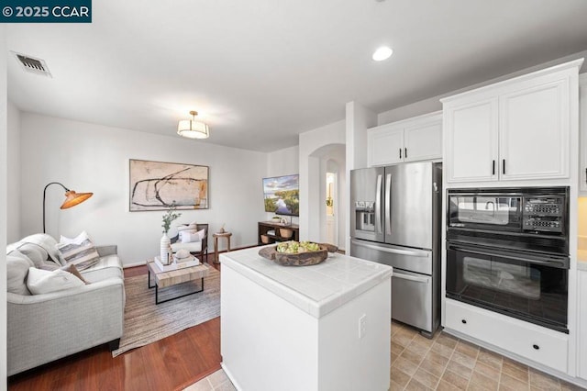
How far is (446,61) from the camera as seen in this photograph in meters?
2.13

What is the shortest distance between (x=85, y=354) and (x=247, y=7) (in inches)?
122

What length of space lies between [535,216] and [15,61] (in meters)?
4.72

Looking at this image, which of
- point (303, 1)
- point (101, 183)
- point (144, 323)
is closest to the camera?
point (303, 1)

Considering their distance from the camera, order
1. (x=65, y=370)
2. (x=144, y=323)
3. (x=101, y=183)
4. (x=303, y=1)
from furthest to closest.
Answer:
(x=101, y=183) → (x=144, y=323) → (x=65, y=370) → (x=303, y=1)

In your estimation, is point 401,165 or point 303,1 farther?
point 401,165

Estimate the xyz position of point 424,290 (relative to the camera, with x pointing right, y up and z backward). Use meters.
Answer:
(1.31, -0.95, -2.22)

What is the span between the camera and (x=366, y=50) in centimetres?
195

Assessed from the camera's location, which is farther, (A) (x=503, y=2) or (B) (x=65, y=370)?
(B) (x=65, y=370)

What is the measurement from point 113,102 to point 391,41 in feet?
11.3

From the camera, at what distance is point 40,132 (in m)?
3.49

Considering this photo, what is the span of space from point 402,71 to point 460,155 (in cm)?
103

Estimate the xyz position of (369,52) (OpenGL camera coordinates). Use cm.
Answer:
(68, 128, -199)

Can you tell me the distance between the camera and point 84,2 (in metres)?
1.45

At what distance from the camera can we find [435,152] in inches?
99.4

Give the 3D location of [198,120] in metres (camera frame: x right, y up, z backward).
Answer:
(-1.59, 1.25, -3.71)

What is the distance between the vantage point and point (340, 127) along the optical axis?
12.2 feet

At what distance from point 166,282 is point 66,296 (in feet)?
2.99

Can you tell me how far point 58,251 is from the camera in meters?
2.76

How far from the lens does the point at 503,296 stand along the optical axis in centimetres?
190

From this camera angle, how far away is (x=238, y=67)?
219cm

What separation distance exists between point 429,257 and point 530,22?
2.02 meters

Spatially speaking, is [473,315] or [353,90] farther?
[353,90]
